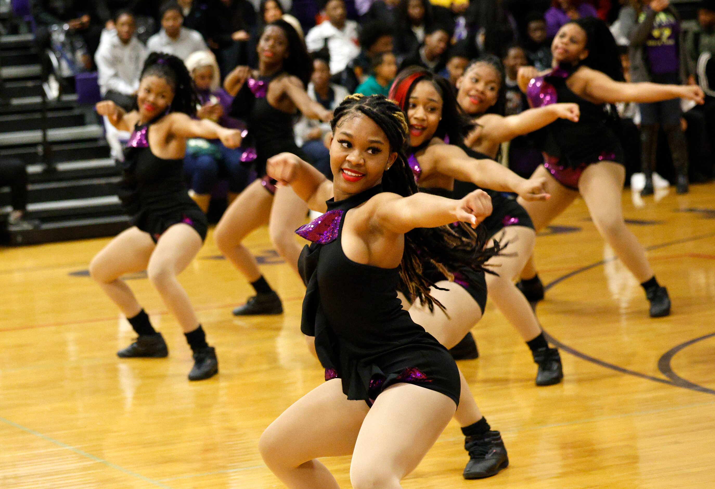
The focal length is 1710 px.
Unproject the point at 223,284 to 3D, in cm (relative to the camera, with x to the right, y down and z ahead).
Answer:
(-104, 31, 1322)

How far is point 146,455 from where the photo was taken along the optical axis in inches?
263

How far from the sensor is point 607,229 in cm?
963

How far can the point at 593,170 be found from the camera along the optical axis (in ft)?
32.3

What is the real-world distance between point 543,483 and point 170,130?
3980mm

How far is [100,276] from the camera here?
30.4 feet

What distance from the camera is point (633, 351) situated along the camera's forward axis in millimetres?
8739

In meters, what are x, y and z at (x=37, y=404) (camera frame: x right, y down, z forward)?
(-1.52, 0.76, 8.11)

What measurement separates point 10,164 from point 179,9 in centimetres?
310

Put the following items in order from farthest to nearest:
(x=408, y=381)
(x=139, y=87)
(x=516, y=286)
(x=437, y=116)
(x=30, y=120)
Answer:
(x=30, y=120) > (x=516, y=286) > (x=139, y=87) > (x=437, y=116) > (x=408, y=381)

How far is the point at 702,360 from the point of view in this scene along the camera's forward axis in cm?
830

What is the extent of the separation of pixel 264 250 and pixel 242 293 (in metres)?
3.10

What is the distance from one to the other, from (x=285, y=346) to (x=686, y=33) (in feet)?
41.0

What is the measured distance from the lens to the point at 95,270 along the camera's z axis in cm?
925

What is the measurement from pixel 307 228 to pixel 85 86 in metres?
15.7

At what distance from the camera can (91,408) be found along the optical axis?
7.94 metres

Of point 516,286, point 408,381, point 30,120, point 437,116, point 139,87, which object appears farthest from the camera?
point 30,120

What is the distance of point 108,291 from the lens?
9427 millimetres

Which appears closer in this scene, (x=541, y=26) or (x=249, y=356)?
(x=249, y=356)

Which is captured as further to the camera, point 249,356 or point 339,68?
point 339,68

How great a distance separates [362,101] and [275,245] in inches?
206

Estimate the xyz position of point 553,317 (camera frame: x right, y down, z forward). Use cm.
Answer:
(118, 44, 1031)

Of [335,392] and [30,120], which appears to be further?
[30,120]
